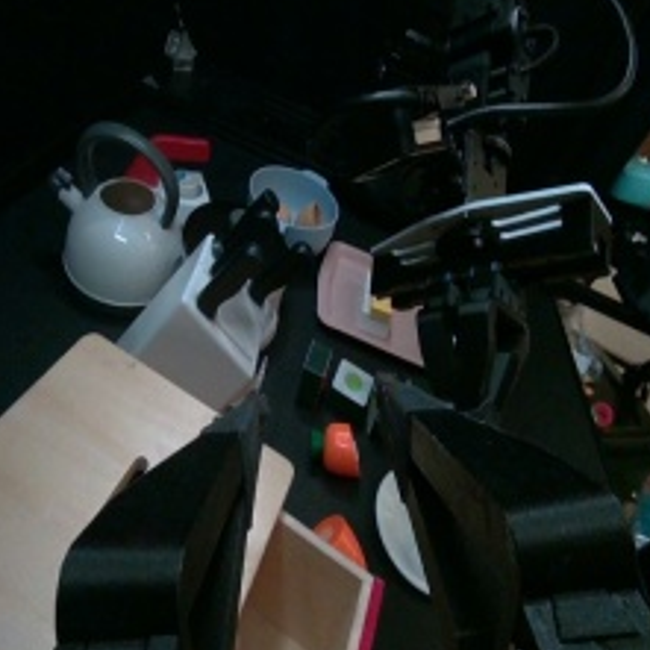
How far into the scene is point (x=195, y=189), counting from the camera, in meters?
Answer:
Approximately 0.534 meters
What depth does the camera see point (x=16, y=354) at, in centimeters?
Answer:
Approximately 36.1 centimeters
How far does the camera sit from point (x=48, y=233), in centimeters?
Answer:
Approximately 45.0 centimeters
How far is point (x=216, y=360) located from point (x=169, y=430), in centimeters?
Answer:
Approximately 5.5 centimeters
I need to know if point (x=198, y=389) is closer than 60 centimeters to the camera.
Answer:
Yes
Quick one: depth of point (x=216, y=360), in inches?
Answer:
Approximately 11.2 inches
